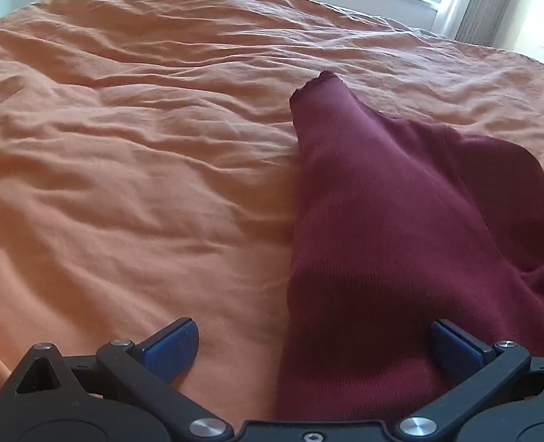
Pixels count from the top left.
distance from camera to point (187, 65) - 407 millimetres
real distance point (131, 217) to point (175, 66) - 272 millimetres
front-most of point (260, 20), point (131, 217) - point (131, 217)
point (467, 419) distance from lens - 59 millimetres
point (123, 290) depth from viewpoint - 167 millimetres
